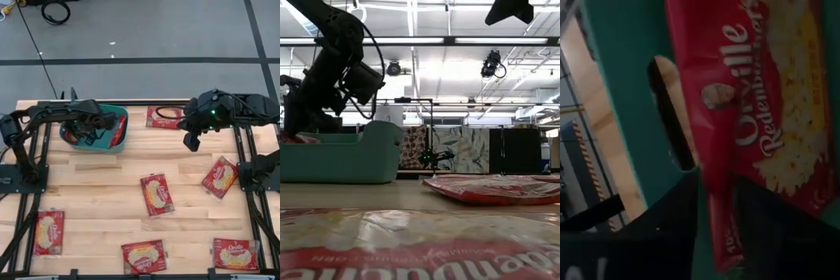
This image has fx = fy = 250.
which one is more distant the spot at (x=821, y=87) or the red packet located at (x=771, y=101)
spot at (x=821, y=87)
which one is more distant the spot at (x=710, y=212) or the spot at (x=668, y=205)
spot at (x=710, y=212)
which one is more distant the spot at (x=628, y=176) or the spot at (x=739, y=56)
spot at (x=628, y=176)
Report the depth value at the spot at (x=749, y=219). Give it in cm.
8.4
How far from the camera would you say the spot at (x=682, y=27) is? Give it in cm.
8.9
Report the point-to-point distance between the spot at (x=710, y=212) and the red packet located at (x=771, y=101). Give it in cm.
5.7
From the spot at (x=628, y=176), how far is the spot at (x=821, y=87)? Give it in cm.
28.0
